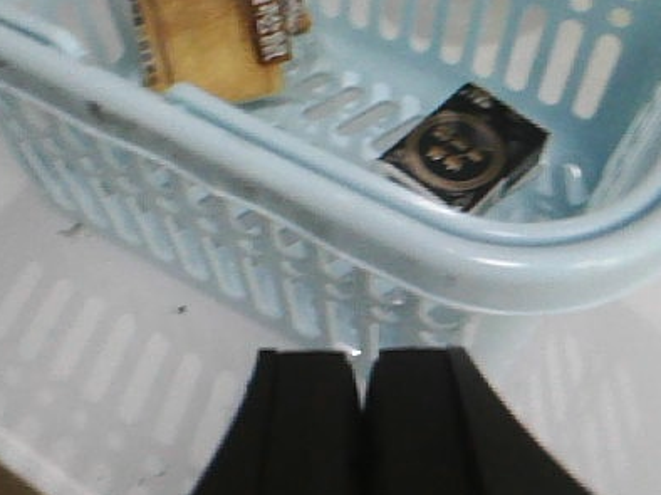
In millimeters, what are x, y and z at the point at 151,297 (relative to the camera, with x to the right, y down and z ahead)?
(-86, 24, 403)

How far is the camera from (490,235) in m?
0.197

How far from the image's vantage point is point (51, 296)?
1.329ft

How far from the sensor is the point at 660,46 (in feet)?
1.150

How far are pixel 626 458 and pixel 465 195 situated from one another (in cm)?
13.3

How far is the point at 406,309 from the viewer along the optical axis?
0.277 meters

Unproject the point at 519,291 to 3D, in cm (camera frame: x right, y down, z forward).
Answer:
(4.5, 1.0, 19.7)

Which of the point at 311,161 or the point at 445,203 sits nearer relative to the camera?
the point at 311,161

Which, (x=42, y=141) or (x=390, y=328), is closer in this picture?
(x=390, y=328)

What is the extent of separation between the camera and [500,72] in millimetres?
422

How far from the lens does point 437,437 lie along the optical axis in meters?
0.094

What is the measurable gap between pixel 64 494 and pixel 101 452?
0.070 feet

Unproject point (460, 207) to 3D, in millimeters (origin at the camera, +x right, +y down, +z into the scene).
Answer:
(61, -19, 385)

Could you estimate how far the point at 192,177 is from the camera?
231mm

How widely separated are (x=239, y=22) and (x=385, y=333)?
7.43 inches

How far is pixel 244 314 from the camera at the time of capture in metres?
0.391

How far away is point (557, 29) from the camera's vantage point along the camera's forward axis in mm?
384

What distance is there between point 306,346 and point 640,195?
0.687 feet

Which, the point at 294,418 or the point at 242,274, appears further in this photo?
the point at 242,274

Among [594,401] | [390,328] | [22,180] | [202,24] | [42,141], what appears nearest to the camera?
[390,328]

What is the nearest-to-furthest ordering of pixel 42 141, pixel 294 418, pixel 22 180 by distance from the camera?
1. pixel 294 418
2. pixel 42 141
3. pixel 22 180

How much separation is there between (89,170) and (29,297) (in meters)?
0.100

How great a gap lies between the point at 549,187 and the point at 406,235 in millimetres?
244
